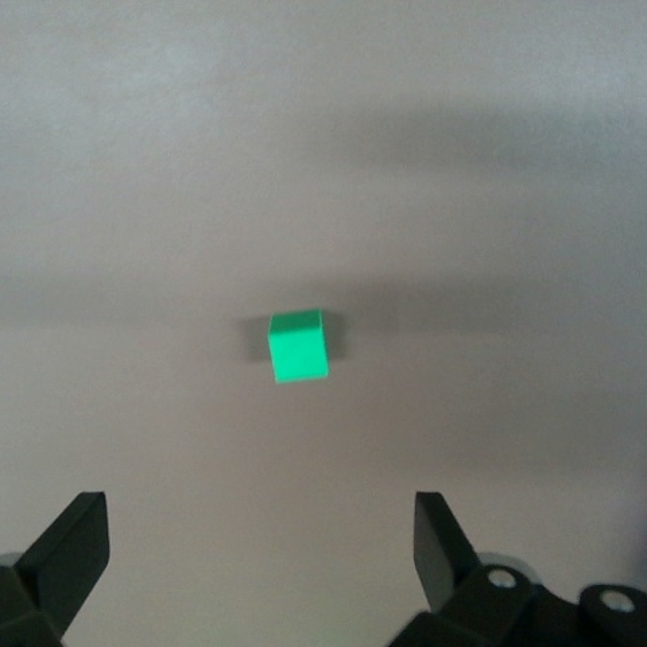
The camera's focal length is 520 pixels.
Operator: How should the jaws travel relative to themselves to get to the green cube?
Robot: right: 1.0 centimeters / up: 4.4 centimeters / forward: 15.7 centimeters
